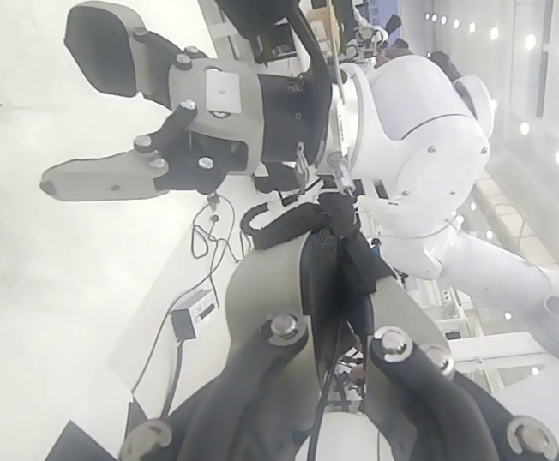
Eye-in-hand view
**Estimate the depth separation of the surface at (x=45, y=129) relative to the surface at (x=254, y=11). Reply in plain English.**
It's 0.202 meters deeper.

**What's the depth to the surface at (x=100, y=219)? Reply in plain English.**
The surface at (x=100, y=219) sits about 0.405 meters away.

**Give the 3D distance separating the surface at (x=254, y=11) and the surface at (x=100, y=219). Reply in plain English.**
Approximately 0.297 meters.

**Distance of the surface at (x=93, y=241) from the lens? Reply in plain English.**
About 0.392 meters from the camera.

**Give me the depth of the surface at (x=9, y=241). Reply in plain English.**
Around 0.318 meters.

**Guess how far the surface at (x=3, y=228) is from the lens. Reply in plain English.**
Its depth is about 0.315 meters.

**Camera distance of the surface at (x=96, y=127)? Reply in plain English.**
I'd estimate 0.426 meters.

